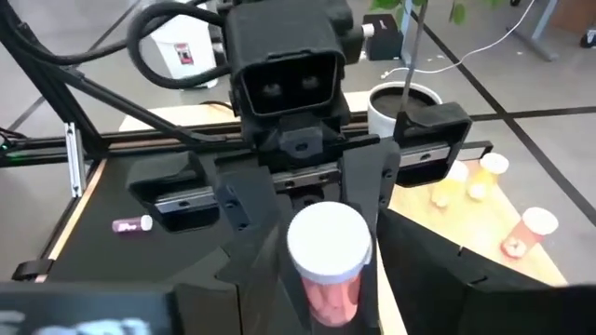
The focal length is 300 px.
### What's the length of the vector from the spot at pixel <480, 94> to the spot at pixel <75, 168>? Give it in inches. A rough figure will do. Digits only.
98

### which one is more distant the spot at pixel <348, 75> or the spot at pixel <107, 114>
spot at pixel <348, 75>

### How far away from the viewer does the spot at pixel <271, 231> sit? Give it in inches. A rough figure will do. Digits only.
3

